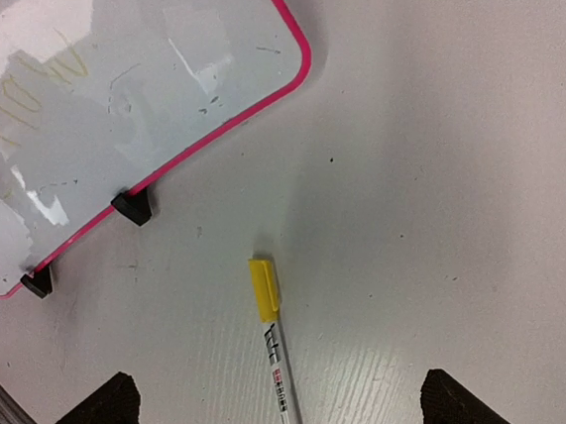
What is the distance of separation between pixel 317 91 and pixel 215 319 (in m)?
0.17

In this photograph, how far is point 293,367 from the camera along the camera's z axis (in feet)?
0.68

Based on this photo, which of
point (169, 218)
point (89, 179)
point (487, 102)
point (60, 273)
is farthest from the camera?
point (60, 273)

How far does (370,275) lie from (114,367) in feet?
0.76

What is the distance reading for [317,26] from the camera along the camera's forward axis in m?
0.24

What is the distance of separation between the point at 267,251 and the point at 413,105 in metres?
0.14

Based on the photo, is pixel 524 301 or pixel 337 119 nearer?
pixel 524 301

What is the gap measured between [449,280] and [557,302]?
7.6cm

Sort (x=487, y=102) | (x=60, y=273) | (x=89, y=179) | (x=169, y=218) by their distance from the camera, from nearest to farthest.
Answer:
(x=487, y=102)
(x=89, y=179)
(x=169, y=218)
(x=60, y=273)

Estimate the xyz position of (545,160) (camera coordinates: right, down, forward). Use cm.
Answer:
(16.7, -3.4, 17.2)

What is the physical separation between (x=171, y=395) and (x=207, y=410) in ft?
0.11

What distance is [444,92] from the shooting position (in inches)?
7.83

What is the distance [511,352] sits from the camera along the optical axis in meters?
0.16

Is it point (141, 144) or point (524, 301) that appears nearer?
point (524, 301)

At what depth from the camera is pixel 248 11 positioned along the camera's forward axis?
167 millimetres

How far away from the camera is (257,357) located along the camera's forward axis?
0.707 ft

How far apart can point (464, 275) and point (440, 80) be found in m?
0.13

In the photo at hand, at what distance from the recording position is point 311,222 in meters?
0.22

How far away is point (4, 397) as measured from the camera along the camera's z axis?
0.32 metres

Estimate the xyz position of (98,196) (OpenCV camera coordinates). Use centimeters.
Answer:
(-14.1, -1.2, 23.5)

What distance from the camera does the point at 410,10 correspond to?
0.699 ft

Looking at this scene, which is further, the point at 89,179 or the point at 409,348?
the point at 89,179

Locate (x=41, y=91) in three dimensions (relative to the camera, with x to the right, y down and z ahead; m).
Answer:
(-0.147, -0.074, 0.164)
